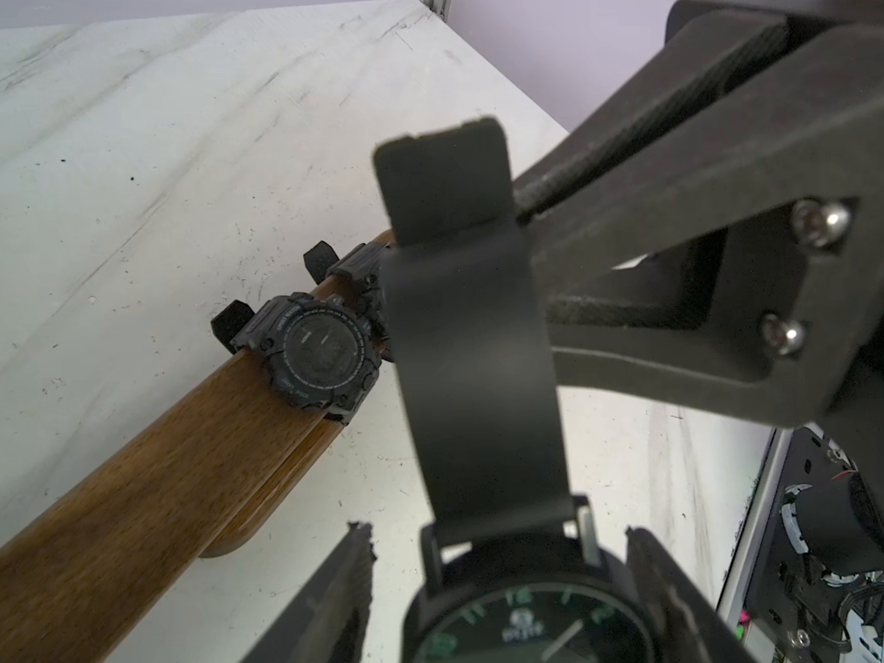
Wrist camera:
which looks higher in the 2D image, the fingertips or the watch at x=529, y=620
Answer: the fingertips
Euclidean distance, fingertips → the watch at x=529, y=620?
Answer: 30 millimetres
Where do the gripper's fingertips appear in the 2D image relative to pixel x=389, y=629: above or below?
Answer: above
